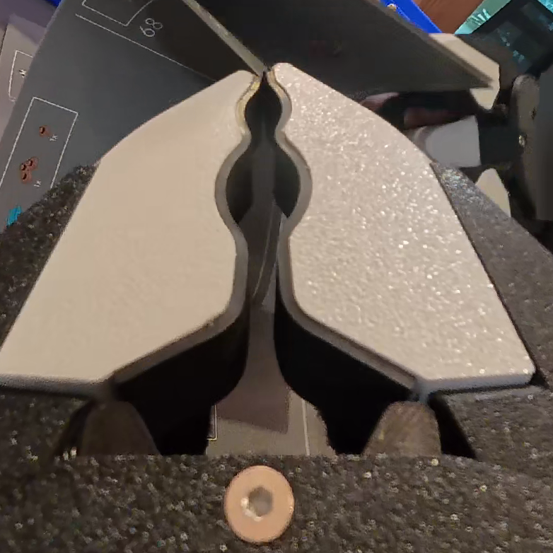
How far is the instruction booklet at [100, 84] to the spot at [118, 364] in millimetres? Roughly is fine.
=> 110
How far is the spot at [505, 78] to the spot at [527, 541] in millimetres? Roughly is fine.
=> 261
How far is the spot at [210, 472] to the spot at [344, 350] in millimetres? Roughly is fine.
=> 21
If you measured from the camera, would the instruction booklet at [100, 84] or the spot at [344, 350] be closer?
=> spot at [344, 350]
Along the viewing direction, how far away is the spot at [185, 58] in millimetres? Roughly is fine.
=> 143
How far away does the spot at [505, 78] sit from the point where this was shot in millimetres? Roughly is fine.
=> 268
